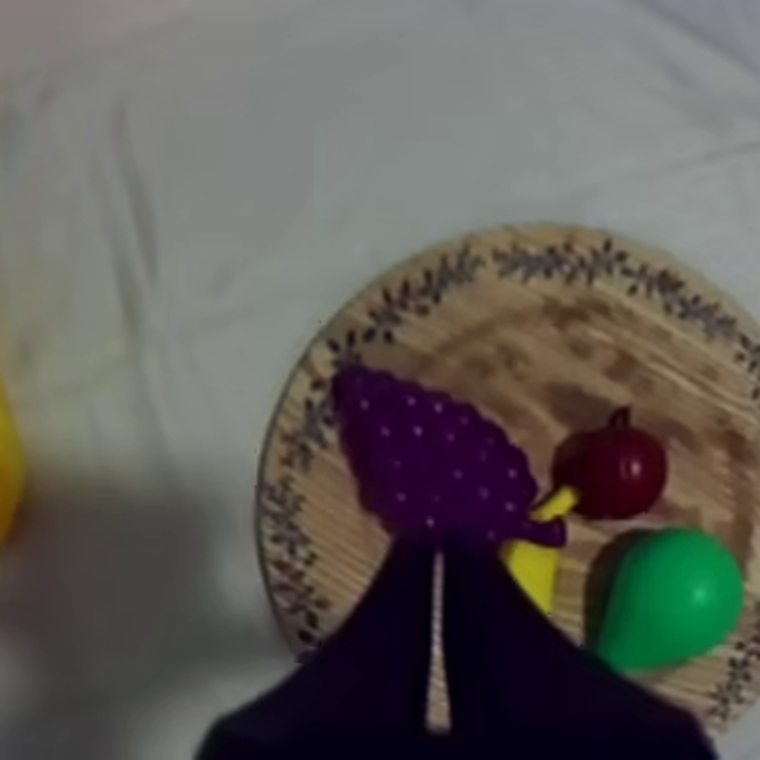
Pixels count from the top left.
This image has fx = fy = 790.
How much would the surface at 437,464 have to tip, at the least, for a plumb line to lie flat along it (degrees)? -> 81 degrees
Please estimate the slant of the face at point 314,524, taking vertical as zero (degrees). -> 86 degrees
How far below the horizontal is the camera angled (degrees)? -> 77 degrees
